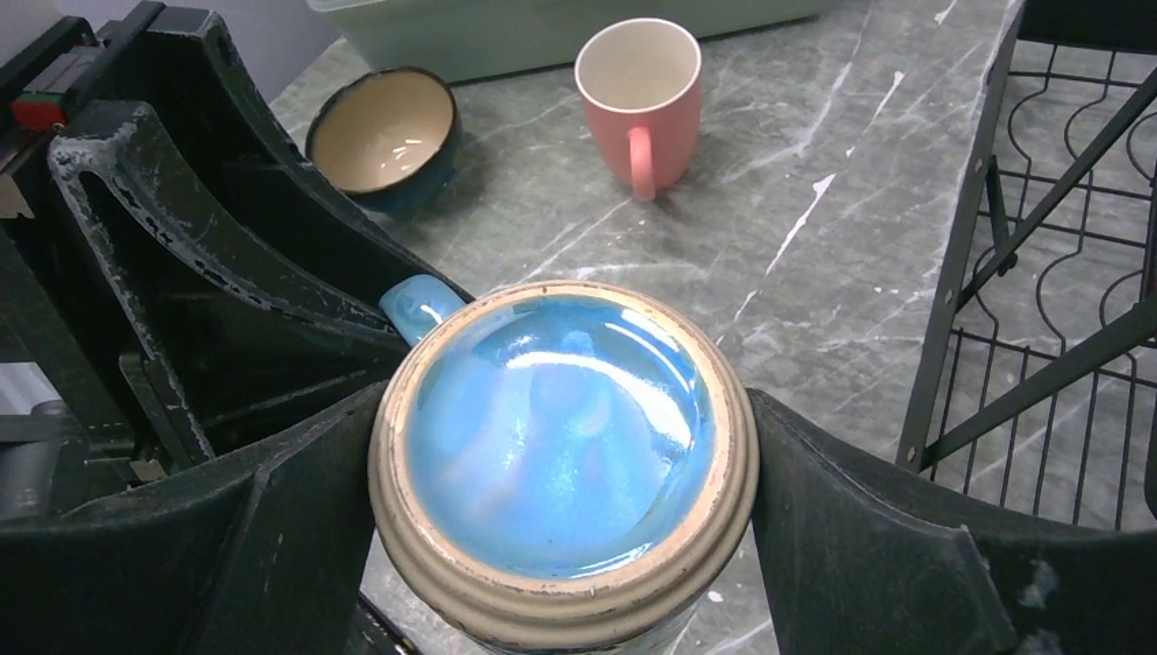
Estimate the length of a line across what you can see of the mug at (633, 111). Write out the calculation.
Physical size ≈ 7.5 cm
Edges: (590, 124), (701, 91)
Size in pixels = √((701 - 590)² + (124 - 91)²) = 116 px
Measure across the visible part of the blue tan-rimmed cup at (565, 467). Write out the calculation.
Physical size ≈ 7.9 cm
Edges: (370, 461), (756, 474)
Size in pixels = √((756 - 370)² + (474 - 461)²) = 386 px
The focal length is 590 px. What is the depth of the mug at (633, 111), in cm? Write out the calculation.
Depth = focal length × physical size / size in pixels = 590 × 7.5 / 116 = 38.1 cm
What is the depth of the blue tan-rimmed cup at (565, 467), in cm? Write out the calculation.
Depth = focal length × physical size / size in pixels = 590 × 7.9 / 386 = 12.1 cm
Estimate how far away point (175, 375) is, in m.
0.14
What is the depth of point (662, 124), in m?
0.38
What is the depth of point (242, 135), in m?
0.16
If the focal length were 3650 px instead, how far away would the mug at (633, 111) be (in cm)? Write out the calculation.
Depth = focal length × physical size / size in pixels = 3650 × 7.5 / 116 = 236.0 cm
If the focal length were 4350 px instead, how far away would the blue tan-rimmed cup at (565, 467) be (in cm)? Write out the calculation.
Depth = focal length × physical size / size in pixels = 4350 × 7.9 / 386 = 89.0 cm
